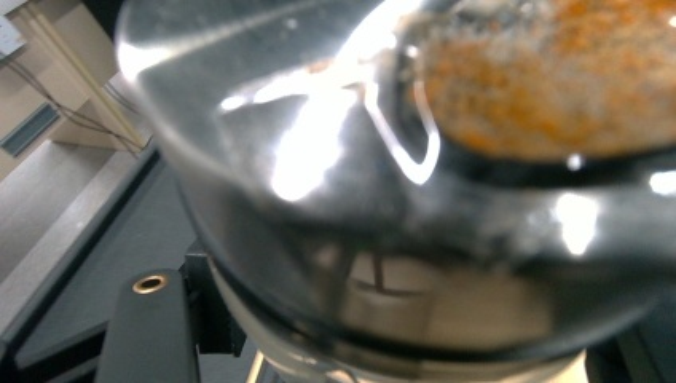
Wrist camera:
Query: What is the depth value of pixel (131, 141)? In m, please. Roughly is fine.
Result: 1.61 metres.
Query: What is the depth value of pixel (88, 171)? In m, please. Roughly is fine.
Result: 1.64 metres.
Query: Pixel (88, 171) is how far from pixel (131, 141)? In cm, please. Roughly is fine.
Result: 27 centimetres.
